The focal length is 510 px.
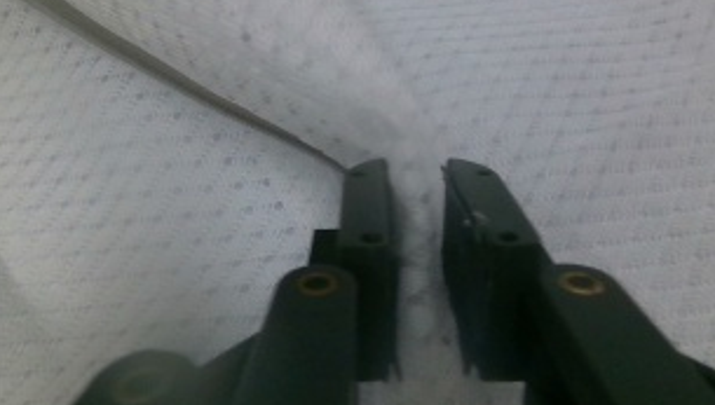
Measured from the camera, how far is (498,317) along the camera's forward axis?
7.4 centimetres

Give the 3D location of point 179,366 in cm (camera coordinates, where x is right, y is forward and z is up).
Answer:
(-2.0, 6.0, -1.9)

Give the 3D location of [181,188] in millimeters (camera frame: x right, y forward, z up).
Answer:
(-38, 112, 3)

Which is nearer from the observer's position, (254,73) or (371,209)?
(371,209)

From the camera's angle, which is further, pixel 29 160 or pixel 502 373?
pixel 29 160

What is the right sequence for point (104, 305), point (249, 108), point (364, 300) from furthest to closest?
point (249, 108)
point (104, 305)
point (364, 300)

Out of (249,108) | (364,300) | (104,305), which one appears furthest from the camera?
(249,108)

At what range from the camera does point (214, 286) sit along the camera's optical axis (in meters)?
0.099

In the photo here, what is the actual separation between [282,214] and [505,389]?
5.4 centimetres

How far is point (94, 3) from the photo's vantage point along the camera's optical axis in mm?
134

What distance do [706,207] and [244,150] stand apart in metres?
0.100

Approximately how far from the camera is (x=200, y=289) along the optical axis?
0.324ft

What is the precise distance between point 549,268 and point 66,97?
122mm

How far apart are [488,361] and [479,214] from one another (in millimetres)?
22

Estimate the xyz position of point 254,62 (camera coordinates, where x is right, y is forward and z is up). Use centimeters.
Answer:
(-2.4, 11.7, 3.3)

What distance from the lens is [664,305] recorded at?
0.094m

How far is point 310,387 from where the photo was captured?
54mm

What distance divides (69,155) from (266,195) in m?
0.048

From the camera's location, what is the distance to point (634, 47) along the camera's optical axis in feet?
0.441

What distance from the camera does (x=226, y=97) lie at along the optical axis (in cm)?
12.3

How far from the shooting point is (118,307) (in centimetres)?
9.8

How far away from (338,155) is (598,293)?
6.2cm

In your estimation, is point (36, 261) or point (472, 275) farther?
point (36, 261)
